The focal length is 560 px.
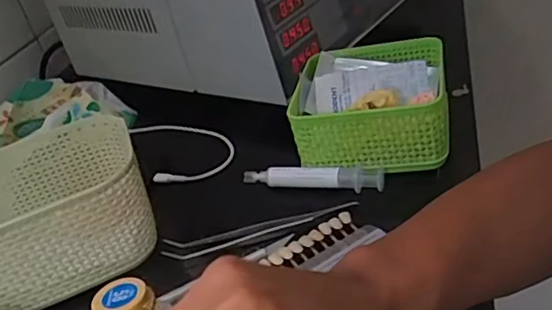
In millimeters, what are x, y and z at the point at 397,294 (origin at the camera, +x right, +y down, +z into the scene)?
(56, 64, 258)

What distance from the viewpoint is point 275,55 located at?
0.554m

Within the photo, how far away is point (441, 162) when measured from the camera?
1.529 feet

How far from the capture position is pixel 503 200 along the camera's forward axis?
0.315 metres

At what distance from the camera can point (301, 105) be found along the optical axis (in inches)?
20.47

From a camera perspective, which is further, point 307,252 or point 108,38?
point 108,38

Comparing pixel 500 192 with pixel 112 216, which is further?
pixel 112 216

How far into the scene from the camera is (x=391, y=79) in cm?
52.0

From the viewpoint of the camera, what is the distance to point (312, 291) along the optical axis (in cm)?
23.9

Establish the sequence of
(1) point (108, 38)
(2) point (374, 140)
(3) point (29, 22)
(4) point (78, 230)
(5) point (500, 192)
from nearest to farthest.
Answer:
(5) point (500, 192) → (4) point (78, 230) → (2) point (374, 140) → (1) point (108, 38) → (3) point (29, 22)

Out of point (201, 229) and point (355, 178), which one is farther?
point (201, 229)

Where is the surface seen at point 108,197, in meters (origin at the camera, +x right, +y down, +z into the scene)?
(-0.111, 0.028, 0.373)

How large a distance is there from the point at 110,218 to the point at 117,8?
340mm

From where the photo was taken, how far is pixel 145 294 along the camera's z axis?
0.294m

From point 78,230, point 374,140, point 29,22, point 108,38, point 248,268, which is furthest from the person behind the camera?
point 29,22

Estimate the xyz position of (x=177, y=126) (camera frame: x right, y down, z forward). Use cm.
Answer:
(-10.9, -3.1, 61.5)

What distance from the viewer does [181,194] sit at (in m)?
0.546

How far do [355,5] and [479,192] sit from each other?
1.226 ft

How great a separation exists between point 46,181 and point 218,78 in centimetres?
22.1

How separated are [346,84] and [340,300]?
12.49 inches

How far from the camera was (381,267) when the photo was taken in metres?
0.277

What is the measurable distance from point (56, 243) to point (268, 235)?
145 millimetres
